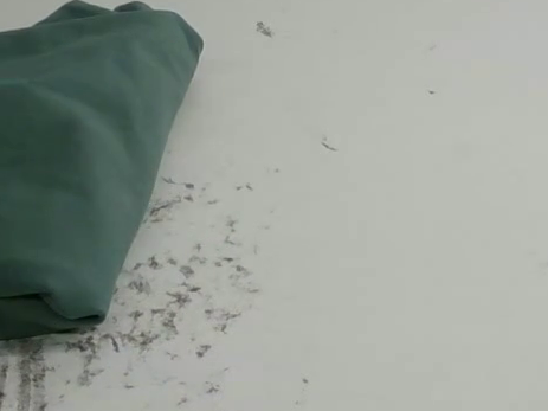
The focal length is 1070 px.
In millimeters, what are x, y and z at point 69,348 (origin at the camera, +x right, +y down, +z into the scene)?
(-71, 50, 368)

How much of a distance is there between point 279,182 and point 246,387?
131 millimetres

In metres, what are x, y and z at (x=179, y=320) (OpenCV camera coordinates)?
(-0.034, 0.041, 0.382)

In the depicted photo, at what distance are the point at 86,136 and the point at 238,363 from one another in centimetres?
10.7

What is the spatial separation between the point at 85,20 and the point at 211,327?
0.185 metres

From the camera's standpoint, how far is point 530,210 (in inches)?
17.46

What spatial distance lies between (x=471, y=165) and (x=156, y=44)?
153 millimetres

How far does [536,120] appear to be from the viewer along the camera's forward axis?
50.8 centimetres

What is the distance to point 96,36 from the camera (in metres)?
0.480

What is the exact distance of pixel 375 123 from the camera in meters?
0.507

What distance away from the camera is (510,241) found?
1.394ft

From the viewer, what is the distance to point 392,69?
0.557 metres

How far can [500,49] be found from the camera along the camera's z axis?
576 mm

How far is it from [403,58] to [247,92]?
0.090 m

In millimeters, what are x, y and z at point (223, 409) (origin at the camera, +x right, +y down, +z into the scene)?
(-16, 66, 344)

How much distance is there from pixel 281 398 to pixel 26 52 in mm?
223

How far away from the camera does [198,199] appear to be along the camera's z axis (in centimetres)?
45.1

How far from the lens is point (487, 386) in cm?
35.4
